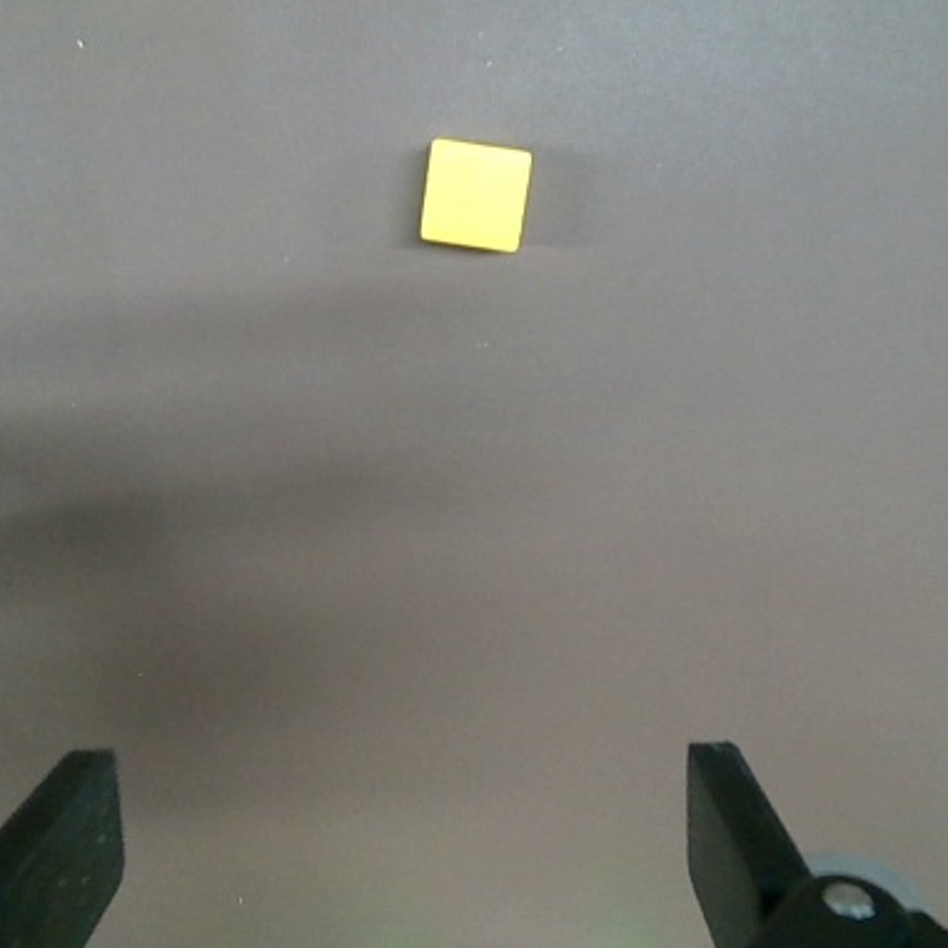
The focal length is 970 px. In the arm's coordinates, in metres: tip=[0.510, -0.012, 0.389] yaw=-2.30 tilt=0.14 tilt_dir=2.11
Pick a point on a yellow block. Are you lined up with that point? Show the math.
Yellow block: at (475, 200)
Going straight down, the gripper lands at: (469, 346)
Gap right in the image: about 0.005 m
Gap up in the image: about 0.082 m
Image right, in the arm's axes = (cos(yaw), sin(yaw)) = (cos(-2.30), sin(-2.30)) = (-0.666, -0.746)
Image up, in the arm's axes = (-sin(yaw), cos(yaw)) = (0.746, -0.666)
Move = gap right * image right + gap up * image up = 0.005 * (-0.666, -0.746) + 0.082 * (0.746, -0.666) = (0.058, -0.058) m
Target = tip + move = (0.510, -0.012) + (0.058, -0.058) = (0.568, -0.070) m
Distance to move = sqrt(0.058^2 + (-0.058)^2) = 0.082 m
Lined up (within 0.02 m)? 0.082 >= 0.02, so no
